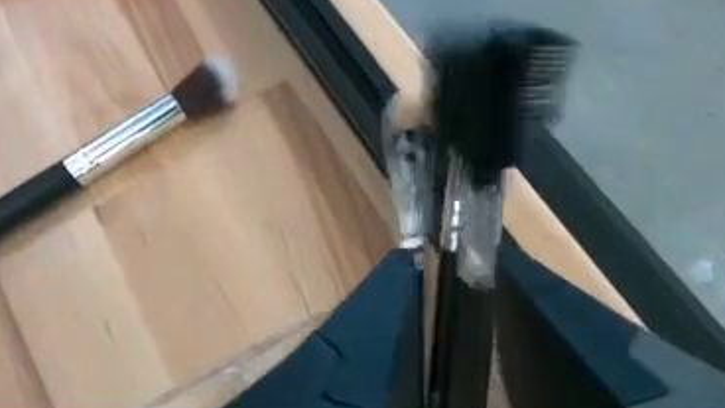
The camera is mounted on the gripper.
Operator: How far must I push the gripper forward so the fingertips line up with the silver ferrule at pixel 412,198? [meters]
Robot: 0.005 m
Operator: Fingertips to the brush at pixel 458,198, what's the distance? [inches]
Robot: 0.7 in
